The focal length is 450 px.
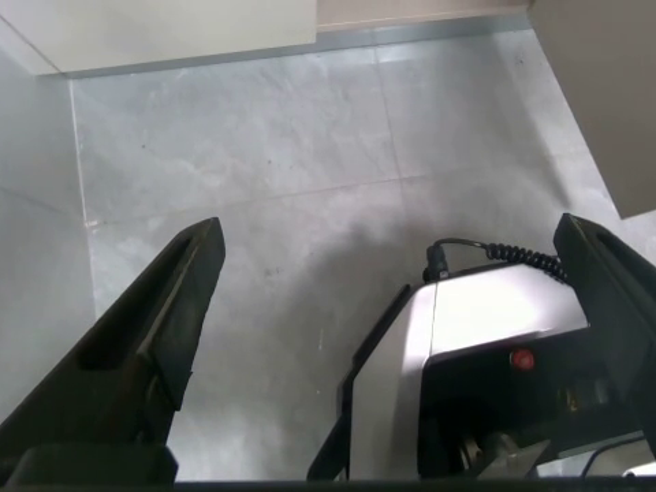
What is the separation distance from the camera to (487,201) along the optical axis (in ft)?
2.724

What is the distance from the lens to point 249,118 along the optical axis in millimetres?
843

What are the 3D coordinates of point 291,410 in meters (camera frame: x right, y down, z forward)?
(-0.061, 0.285, 0.771)

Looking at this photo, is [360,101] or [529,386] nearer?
[529,386]

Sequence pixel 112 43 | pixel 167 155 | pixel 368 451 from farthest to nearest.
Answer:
1. pixel 167 155
2. pixel 112 43
3. pixel 368 451

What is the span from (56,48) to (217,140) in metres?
0.270

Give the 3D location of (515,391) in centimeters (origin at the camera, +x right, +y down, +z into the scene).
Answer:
(23.5, 18.2, 53.7)

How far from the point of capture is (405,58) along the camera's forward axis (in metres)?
0.869

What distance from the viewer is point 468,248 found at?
816 millimetres

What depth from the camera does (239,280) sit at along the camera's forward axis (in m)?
0.802

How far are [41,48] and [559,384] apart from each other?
32.84 inches

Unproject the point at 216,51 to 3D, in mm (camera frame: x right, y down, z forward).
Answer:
(-175, -309, 721)

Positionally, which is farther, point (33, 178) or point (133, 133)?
point (133, 133)

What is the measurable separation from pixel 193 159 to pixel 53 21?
0.290 metres

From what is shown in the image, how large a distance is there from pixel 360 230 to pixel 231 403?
0.377m

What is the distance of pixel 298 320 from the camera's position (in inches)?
31.26

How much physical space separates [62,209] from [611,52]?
34.59 inches

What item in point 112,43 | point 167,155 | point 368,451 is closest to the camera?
point 368,451

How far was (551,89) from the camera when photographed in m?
0.865

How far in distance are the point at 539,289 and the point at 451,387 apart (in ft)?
0.546

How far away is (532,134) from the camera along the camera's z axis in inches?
33.53

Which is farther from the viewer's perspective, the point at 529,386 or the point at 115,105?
the point at 115,105

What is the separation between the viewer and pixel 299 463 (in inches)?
29.70
